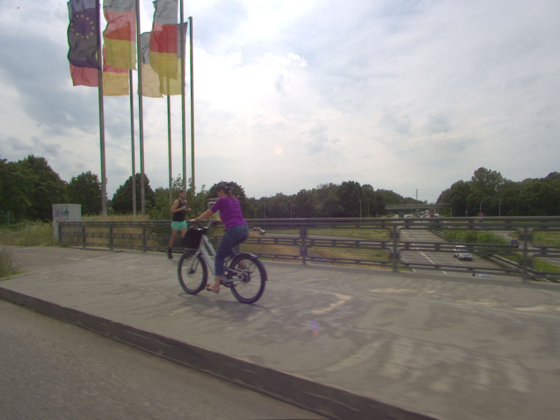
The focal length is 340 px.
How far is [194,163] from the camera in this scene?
112 feet

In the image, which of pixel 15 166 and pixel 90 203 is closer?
pixel 15 166

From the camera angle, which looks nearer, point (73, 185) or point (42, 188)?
point (42, 188)

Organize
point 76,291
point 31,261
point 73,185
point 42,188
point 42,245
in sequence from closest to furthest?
point 76,291
point 31,261
point 42,245
point 42,188
point 73,185

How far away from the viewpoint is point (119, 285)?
6.65m

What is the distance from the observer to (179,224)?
9879 mm

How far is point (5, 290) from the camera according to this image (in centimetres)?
685

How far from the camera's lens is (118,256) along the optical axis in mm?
10980

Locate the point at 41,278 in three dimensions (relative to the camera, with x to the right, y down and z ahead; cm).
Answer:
(-540, 147, 788)

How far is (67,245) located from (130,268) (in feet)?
27.9

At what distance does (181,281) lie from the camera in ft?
21.2

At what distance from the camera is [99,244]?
543 inches

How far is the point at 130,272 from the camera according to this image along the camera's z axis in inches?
316

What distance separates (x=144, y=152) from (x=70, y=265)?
67.3 ft

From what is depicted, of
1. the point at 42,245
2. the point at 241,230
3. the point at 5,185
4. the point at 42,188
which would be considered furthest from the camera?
the point at 42,188

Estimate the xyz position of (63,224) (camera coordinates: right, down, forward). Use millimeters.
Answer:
(-9753, 641, 15754)

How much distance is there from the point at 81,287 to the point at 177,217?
347 cm

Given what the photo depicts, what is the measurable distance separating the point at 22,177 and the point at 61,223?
1978 inches

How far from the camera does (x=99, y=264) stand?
9.45 metres

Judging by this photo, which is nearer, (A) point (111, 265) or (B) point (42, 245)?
(A) point (111, 265)

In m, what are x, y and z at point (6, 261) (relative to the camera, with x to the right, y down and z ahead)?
(-6.53, 1.18, 8.37)

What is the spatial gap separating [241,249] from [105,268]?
17.7 feet

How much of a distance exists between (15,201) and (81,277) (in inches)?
2457
